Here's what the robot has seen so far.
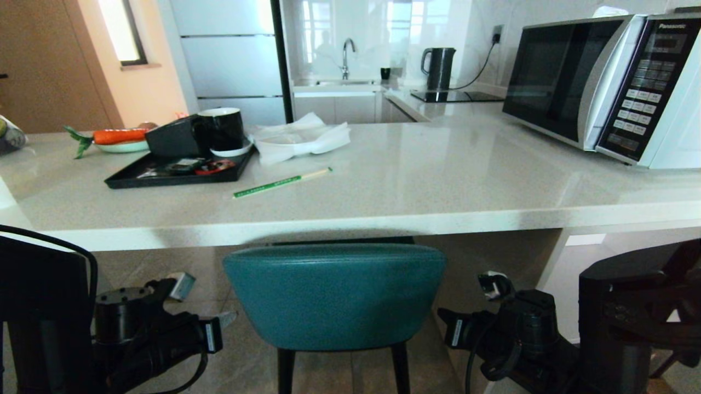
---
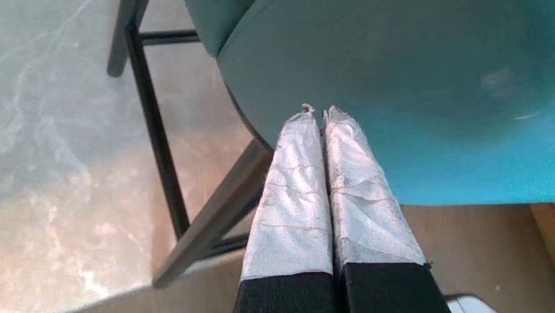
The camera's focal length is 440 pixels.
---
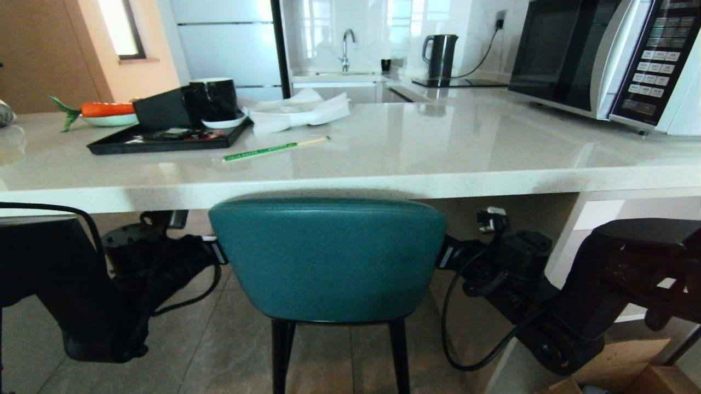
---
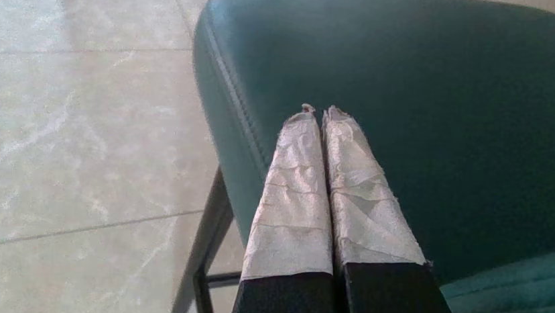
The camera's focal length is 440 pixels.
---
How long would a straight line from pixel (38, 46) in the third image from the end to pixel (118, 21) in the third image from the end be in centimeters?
Somewhere around 23.3 cm.
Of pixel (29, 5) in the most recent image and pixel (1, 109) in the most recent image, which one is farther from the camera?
Pixel (29, 5) in the most recent image is the more distant one.
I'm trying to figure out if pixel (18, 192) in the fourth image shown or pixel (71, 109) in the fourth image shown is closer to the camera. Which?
pixel (18, 192) in the fourth image shown
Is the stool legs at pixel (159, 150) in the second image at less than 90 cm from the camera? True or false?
true
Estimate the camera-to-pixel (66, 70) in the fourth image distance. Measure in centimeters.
Its depth is about 115.8 cm.
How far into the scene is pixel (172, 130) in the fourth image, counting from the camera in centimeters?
Estimated at 108.2 cm.
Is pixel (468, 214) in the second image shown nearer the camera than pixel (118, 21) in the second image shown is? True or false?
false
